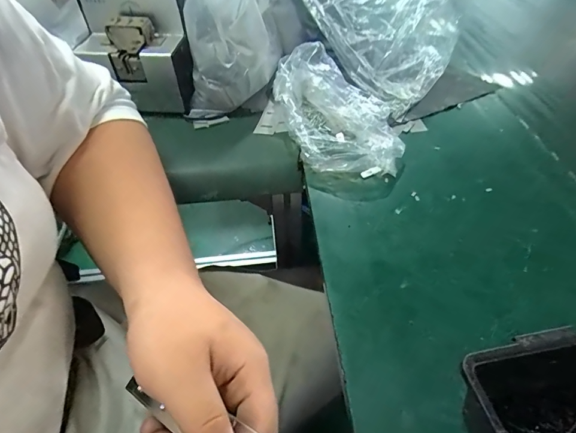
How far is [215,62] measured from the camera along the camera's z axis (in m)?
0.432

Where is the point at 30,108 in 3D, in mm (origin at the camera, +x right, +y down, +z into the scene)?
(-177, -75, 253)

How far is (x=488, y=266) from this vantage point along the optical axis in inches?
12.43

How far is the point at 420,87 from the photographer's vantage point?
1.685ft

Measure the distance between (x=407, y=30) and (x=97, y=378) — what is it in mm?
588

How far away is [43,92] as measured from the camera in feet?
0.864

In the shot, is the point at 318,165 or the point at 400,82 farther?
the point at 400,82

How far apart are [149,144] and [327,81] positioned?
225 millimetres

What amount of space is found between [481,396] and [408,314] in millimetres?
106

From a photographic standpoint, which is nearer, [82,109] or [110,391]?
[110,391]

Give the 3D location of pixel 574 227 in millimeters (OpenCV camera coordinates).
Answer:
(266, 10, 341)

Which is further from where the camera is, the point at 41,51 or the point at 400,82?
the point at 400,82

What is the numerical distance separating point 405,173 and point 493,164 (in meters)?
0.107

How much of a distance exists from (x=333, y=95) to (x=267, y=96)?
10.3 cm

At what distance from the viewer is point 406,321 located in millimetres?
289

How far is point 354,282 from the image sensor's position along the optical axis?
30.9cm

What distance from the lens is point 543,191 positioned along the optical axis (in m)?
0.389

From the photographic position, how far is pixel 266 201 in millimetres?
474

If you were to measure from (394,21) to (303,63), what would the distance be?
0.706 ft

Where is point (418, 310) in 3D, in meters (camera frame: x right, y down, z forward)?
(0.105, 0.076, 0.295)

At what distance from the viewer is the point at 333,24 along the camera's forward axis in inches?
20.62

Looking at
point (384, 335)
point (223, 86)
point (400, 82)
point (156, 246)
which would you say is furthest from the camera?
point (400, 82)

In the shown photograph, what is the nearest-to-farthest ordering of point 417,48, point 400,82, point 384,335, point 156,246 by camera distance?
point 156,246
point 384,335
point 400,82
point 417,48
